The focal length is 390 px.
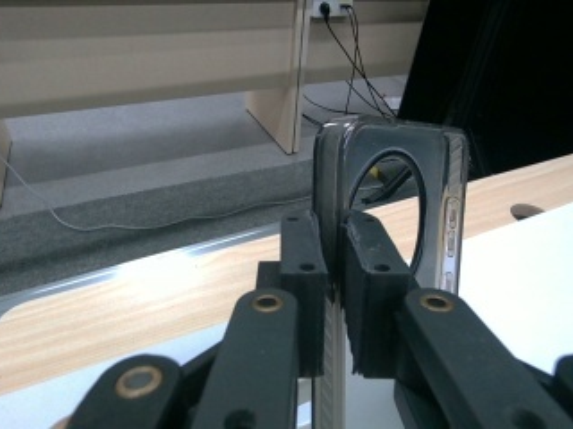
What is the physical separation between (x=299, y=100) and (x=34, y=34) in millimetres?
962

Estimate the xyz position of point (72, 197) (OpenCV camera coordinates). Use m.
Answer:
(-0.832, -0.066, 1.526)

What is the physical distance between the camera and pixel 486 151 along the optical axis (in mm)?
1428

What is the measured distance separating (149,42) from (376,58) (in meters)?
0.94

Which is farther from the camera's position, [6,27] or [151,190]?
[151,190]

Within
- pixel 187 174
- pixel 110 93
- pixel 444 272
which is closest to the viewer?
pixel 444 272

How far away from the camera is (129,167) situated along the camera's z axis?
5.652 feet

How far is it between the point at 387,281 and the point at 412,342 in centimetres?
1.4

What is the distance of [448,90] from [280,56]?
0.66 metres

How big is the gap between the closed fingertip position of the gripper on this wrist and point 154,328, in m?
0.25

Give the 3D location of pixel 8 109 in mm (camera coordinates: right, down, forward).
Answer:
(-915, -345, 1290)

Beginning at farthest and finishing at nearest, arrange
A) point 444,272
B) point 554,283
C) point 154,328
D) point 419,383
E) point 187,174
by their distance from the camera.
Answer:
point 187,174 > point 554,283 > point 154,328 > point 444,272 > point 419,383

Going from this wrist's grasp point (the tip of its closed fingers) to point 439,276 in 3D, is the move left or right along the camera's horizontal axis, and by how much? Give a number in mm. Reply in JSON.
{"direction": "right", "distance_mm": 46}

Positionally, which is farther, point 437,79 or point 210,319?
point 437,79

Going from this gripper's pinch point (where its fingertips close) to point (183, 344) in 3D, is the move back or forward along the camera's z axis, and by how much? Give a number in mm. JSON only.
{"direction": "forward", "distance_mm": 176}

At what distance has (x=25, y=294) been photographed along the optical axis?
115.9 cm

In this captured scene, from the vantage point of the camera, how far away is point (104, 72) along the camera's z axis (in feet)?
4.37

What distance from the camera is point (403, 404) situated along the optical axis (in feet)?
0.24

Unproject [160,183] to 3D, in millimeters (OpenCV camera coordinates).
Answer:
(-525, -131, 1632)

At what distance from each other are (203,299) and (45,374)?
0.13 meters

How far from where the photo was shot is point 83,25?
1.22m

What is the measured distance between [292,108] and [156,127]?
777 millimetres

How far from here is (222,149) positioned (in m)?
1.88

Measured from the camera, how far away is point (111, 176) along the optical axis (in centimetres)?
165.7

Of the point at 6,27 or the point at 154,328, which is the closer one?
the point at 154,328

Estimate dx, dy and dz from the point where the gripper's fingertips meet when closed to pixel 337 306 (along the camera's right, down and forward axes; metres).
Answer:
(0.001, 0.017, -0.010)

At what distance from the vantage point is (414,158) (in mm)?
126
